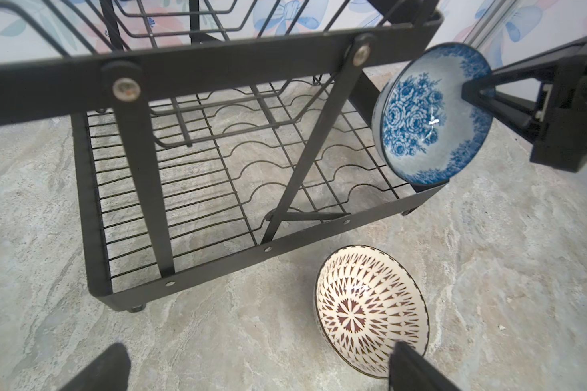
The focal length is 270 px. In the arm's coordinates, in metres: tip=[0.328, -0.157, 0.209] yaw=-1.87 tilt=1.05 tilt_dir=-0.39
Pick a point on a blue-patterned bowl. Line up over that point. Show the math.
Blue-patterned bowl: at (422, 118)
Spot straight below the gripper: (226, 379)
Error right in the image ≈ 0.194 m
Error up in the image ≈ 0.221 m
Image right, in the arm's axes = (cos(yaw), sin(yaw)) = (cos(-1.87), sin(-1.87)) = (-0.295, -0.956)
Image up, in the arm's axes = (-sin(yaw), cos(yaw)) = (0.956, -0.295)
Move = error right * image right + error up * image up = 0.194 * (-0.295, -0.956) + 0.221 * (0.956, -0.295) = (0.154, -0.251) m
New position = tip + move = (0.328, -0.157) + (0.154, -0.251) = (0.482, -0.408) m
Distance to move = sqrt(0.154^2 + (-0.251)^2) = 0.294 m
Already lined up (within 0.02 m)? 0.294 >= 0.02, so no
